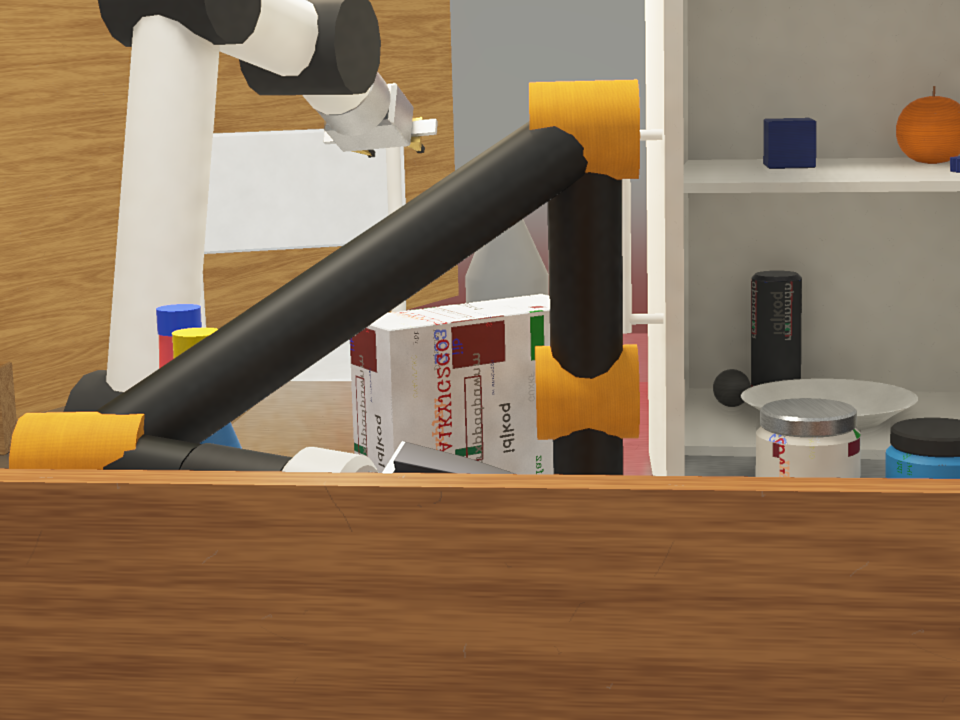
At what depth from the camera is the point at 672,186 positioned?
1.28m

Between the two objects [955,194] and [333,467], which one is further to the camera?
[955,194]

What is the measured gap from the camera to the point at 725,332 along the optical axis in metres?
1.89

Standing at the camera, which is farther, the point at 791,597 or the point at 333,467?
the point at 333,467

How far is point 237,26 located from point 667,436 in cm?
47.5

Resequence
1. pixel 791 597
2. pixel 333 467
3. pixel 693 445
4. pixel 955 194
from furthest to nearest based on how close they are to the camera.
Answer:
pixel 955 194 → pixel 693 445 → pixel 333 467 → pixel 791 597

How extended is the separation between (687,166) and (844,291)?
9.08 inches

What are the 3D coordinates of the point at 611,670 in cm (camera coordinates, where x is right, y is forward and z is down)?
(5.1, 66.9, 12.1)

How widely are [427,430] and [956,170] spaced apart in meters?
0.69

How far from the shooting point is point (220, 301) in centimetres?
542.4

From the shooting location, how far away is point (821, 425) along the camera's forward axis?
4.222 feet

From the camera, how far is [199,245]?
137.5cm

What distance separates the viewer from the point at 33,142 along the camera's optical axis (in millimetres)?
4693

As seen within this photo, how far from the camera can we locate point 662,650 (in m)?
0.67

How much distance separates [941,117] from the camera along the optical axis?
5.557ft

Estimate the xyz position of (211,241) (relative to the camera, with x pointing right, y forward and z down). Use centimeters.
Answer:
(-49.5, 317.2, -21.9)

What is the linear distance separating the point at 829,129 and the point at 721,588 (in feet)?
4.08

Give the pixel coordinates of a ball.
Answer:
[730, 387]
